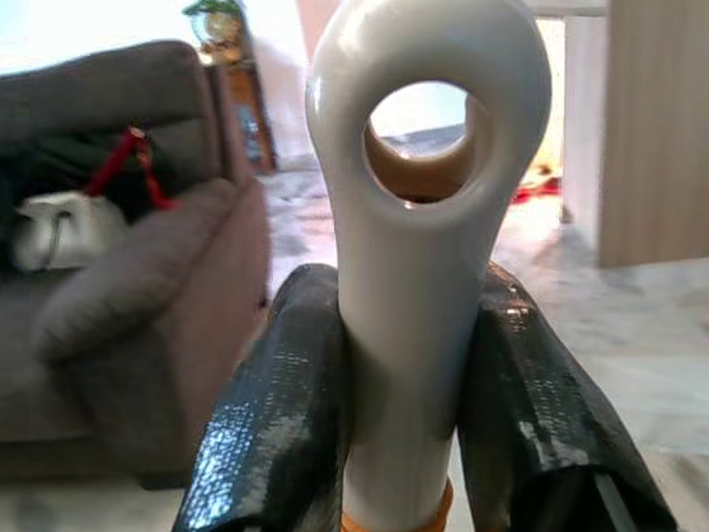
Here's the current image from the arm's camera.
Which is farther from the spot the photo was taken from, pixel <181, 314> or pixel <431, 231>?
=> Pixel <181, 314>
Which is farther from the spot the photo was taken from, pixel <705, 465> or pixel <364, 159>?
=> Pixel <705, 465>
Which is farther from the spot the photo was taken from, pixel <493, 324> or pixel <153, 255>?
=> Pixel <153, 255>
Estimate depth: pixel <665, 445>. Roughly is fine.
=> 43 inches
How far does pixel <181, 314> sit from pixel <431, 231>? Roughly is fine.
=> 40 inches
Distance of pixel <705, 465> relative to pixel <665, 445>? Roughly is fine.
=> 3 inches
